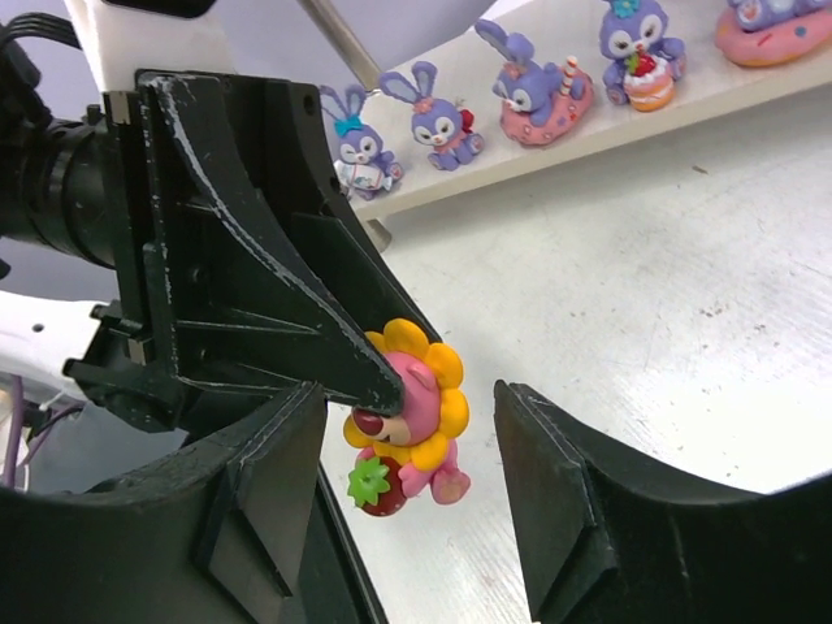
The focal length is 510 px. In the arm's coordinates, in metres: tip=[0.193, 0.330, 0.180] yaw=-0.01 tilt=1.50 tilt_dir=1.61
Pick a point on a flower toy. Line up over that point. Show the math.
Flower toy: at (408, 449)
Where the gripper would land: (464, 419)
Error right in the picture ≈ -0.022 m
Error up in the picture ≈ -0.006 m
Picture right, in the arm's axes = (cos(yaw), sin(yaw)) = (cos(-0.01), sin(-0.01)) = (1.000, -0.010)
Picture up, in the arm's axes = (-sin(yaw), cos(yaw)) = (0.010, 1.000)
Move = error right · picture right + error up · picture up = -0.022 · (1.000, -0.010) + (-0.006) · (0.010, 1.000) = (-0.022, -0.006) m
New position = tip + move = (0.193, 0.330) + (-0.022, -0.006) = (0.171, 0.324) m
Distance to move = √((-0.022)² + (-0.006)²) = 0.023 m
Lined up to begin with (within 0.02 m)? 0.023 ≥ 0.02, so no
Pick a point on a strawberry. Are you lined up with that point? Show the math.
Strawberry: at (373, 488)
Where the gripper would land: (464, 419)
Error right in the picture ≈ -0.036 m
Error up in the picture ≈ -0.018 m
Picture right, in the arm's axes = (cos(yaw), sin(yaw)) = (cos(-0.01), sin(-0.01)) = (1.000, -0.010)
Picture up, in the arm's axes = (-sin(yaw), cos(yaw)) = (0.010, 1.000)
Move = error right · picture right + error up · picture up = -0.036 · (1.000, -0.010) + (-0.018) · (0.010, 1.000) = (-0.036, -0.018) m
New position = tip + move = (0.193, 0.330) + (-0.036, -0.018) = (0.157, 0.312) m
Distance to move = √((-0.036)² + (-0.018)²) = 0.040 m
Lined up (within 0.02 m)? 0.040 ≥ 0.02, so no
